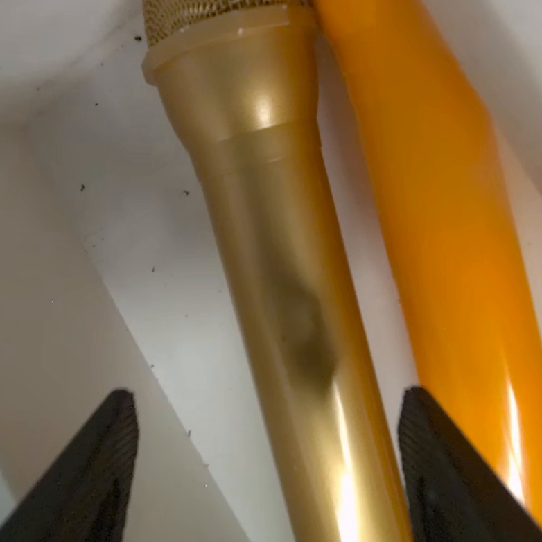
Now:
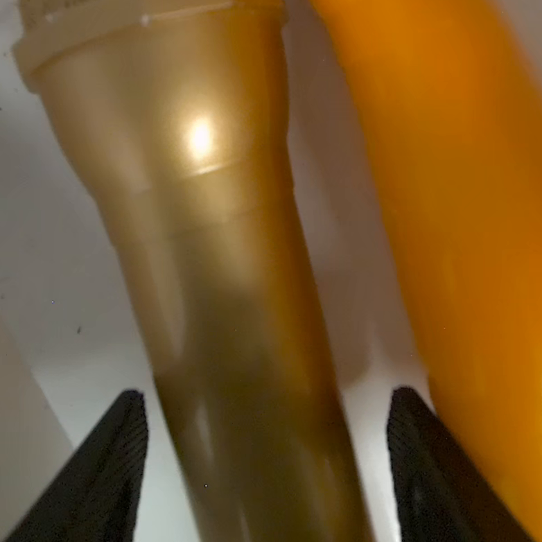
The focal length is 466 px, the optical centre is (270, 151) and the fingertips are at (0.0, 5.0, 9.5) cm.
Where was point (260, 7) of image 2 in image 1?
[304, 26]
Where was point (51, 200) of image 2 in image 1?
[132, 172]
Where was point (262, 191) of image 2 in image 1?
[301, 144]
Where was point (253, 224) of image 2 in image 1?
[295, 167]
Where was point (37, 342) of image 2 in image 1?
[119, 279]
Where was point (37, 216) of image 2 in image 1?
[121, 184]
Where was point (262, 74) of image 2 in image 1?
[303, 68]
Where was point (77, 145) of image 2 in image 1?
[180, 113]
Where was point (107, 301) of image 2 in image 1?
[173, 247]
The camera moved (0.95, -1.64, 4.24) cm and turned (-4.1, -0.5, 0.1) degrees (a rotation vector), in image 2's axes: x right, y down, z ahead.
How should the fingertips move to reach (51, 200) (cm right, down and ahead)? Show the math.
In image 1: (132, 172)
Lens distortion: small
Without the rotation = (132, 172) rotated by (4.1, 0.5, -0.1) degrees = (137, 139)
Parallax in x = 137 − 51 = 86 px
Pixels from centre = 137 − 270 = -133 px
Depth = (focal length × move right − pixels from centre × move ahead) / parallax = (466 × 0.95 − (-133) × 4.24) / 86 = (442.7 − (-563.92)) / 86 = 1006.62 / 86 = 11.7 cm
Right of the camera = (x − centre x) × depth / focal length = (51 − 270) × 11.7 / 466 = -5.5 cm
Down from the camera = (y − centre y) × depth / focal length = (200 − 151) × 11.7 / 466 = 1.2 cm
Offset = (right, down, depth) − fingertips = (-5.5, 1.2, 11.7) − (0.0, 5.0, 9.5) = (-5.5, -3.8, 2.2) cm
Would the fingertips close on that exact spot? no
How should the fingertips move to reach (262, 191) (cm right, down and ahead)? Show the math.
In image 1: (301, 144)
Lens distortion: small
Without the rotation = (301, 144) rotated by (4.1, 0.5, -0.1) degrees = (305, 110)
Parallax in y = 110 − 191 = -81 px
Pixels from centre = 110 − 151 = -41 px
Depth = (focal length × move down − pixels from centre × move ahead) / parallax = (466 × (-1.64) − (-41) × 4.24) / (-81) = (-764.24 − (-173.84)) / (-81) = -590.4 / (-81) = 7.3 cm
Right of the camera = (x − centre x) × depth / focal length = (262 − 270) × 7.3 / 466 = -0.1 cm
Down from the camera = (y − centre y) × depth / focal length = (191 − 151) × 7.3 / 466 = 0.6 cm
Offset = (right, down, depth) − fingertips = (-0.1, 0.6, 7.3) − (0.0, 5.0, 9.5) = (-0.1, -4.4, -2.2) cm
Would the fingertips close on that exact spot? no
